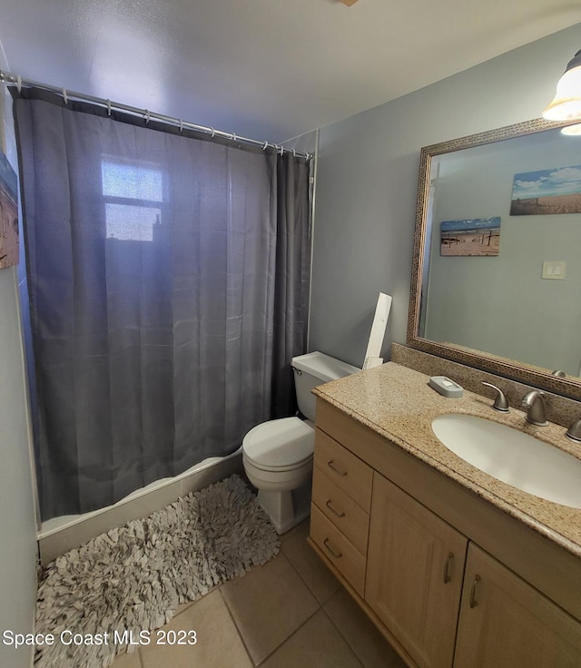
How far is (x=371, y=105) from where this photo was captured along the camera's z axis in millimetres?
1557

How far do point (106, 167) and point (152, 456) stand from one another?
1.42 metres

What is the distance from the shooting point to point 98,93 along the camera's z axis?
5.06 feet

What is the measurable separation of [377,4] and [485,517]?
144 cm

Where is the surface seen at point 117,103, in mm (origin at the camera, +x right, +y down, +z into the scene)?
(-726, -966, 1316)

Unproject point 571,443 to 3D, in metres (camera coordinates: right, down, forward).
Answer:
(0.83, 0.32, 0.93)

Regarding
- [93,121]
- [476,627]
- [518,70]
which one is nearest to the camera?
[476,627]

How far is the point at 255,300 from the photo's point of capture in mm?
1899

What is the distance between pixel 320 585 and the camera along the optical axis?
54.6 inches

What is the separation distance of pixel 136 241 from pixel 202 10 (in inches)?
34.5

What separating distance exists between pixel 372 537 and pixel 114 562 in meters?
1.19

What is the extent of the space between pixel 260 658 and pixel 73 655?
0.67 m

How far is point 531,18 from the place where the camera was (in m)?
0.96

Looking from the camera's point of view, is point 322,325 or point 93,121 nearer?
point 93,121

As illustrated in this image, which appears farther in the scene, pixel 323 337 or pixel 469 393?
pixel 323 337

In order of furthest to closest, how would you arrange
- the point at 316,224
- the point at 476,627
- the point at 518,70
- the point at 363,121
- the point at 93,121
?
the point at 316,224 > the point at 363,121 > the point at 93,121 > the point at 518,70 > the point at 476,627

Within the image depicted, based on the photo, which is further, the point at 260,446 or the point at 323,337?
the point at 323,337

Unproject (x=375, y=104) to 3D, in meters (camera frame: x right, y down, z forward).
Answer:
(0.42, -1.13, 1.54)

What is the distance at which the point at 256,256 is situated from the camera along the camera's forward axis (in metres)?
1.84

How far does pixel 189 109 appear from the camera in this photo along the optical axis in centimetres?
163

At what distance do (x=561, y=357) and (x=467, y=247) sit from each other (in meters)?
0.52

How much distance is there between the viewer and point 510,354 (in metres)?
1.18

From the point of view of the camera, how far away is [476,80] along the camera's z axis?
120cm
